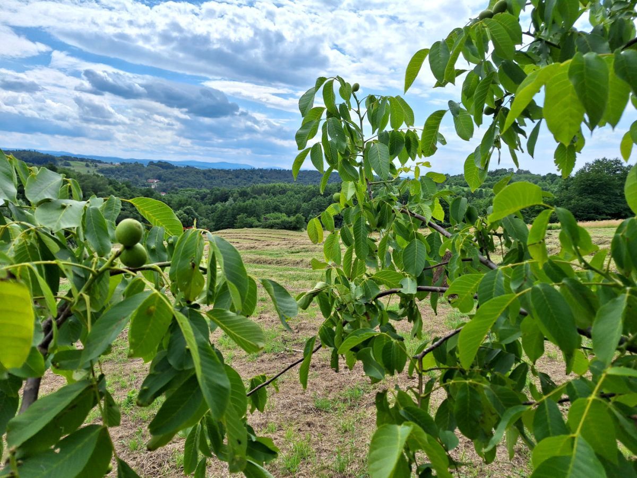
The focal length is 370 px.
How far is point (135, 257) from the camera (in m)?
0.830
